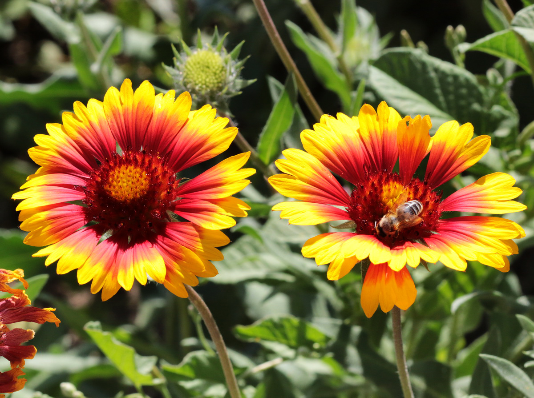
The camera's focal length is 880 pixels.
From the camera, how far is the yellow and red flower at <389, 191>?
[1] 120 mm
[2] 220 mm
[2]
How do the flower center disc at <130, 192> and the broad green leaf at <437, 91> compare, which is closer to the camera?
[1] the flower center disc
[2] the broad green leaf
[1]
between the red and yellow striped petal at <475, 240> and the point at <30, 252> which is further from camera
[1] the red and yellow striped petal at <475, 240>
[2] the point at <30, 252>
[2]
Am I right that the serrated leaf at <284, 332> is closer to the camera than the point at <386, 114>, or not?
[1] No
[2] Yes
[1]
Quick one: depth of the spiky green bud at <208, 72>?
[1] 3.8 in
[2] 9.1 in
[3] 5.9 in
[2]
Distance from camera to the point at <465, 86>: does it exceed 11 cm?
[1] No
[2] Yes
[2]
